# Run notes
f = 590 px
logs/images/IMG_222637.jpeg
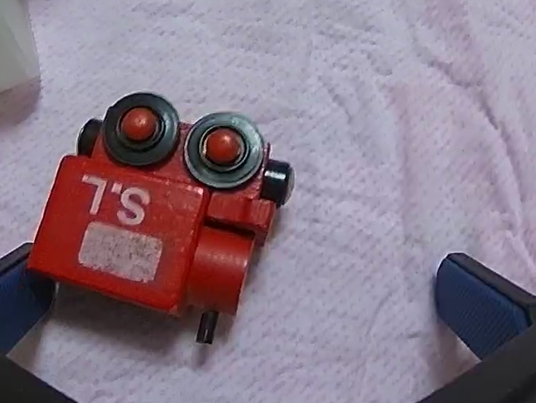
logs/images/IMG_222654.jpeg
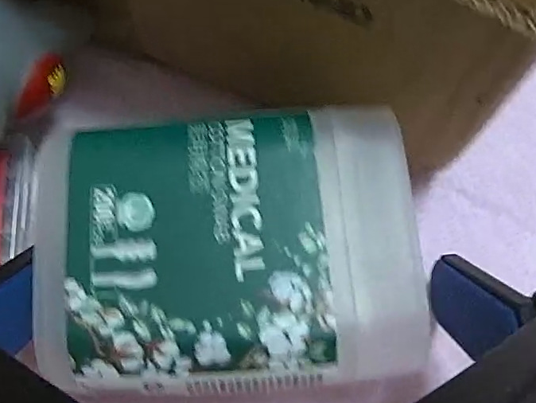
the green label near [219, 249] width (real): 54 millimeters
